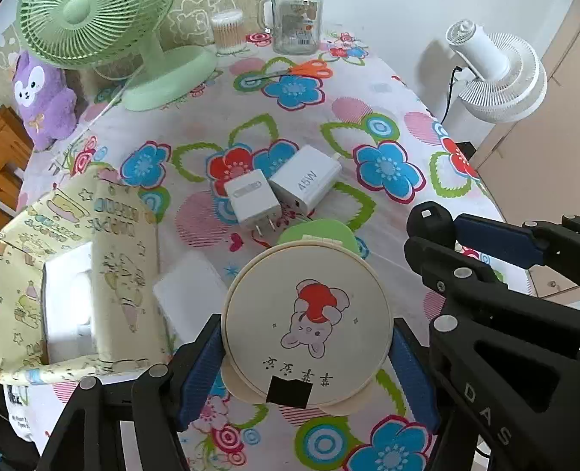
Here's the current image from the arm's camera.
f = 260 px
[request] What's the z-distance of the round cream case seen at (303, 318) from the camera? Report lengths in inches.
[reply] Approximately 4.1 inches.
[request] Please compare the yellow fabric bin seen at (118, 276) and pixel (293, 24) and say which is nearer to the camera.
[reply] The yellow fabric bin seen at (118, 276).
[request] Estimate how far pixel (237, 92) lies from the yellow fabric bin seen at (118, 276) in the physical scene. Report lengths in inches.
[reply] Approximately 11.3 inches.
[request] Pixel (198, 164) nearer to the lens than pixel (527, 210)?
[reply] Yep.
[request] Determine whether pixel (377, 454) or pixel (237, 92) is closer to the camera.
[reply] Pixel (377, 454).
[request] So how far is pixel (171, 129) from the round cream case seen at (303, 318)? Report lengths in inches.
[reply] Approximately 12.2 inches.
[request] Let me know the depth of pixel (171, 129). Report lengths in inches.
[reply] Approximately 11.9 inches.
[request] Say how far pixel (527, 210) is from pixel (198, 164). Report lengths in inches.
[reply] Approximately 53.6 inches.
